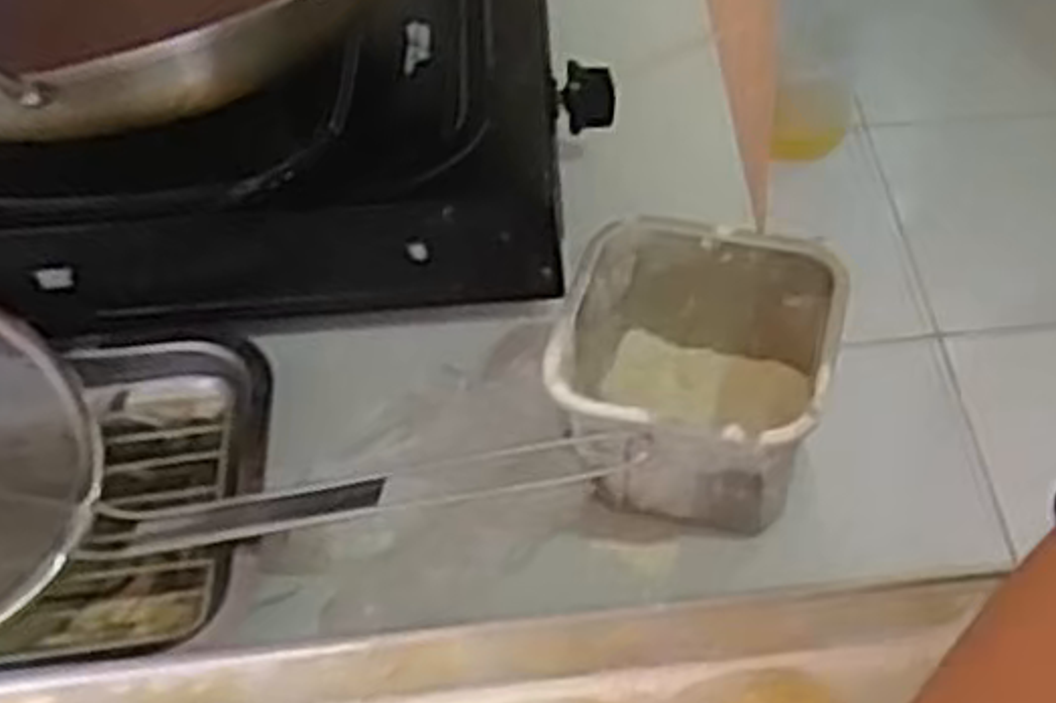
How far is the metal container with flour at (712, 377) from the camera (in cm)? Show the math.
Edges: (689, 222), (689, 528)
True size ≈ 14.1 cm
Size in pixels = 528 - 222 = 306 px
Focal length ≈ 1340 px
Depth = focal length × true size / size in pixels = 1340 × 14.1 / 306 = 61.7 cm
